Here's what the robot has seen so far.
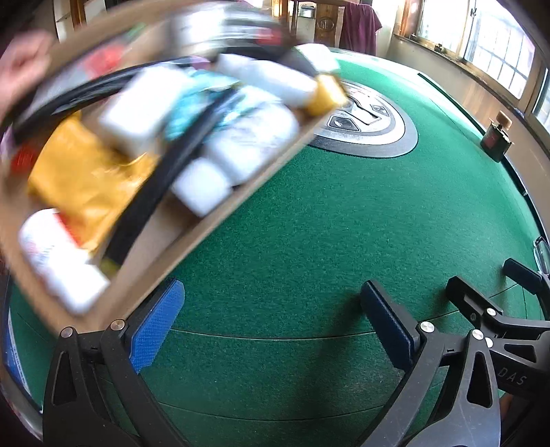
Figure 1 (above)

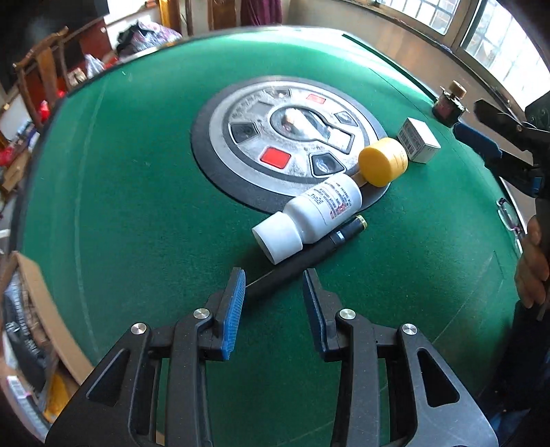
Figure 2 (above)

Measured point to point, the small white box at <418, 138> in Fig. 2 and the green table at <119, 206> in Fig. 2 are 31.7 cm apart.
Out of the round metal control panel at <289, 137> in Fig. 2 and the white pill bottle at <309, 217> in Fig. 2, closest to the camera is the white pill bottle.
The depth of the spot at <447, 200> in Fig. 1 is 15.5 cm.
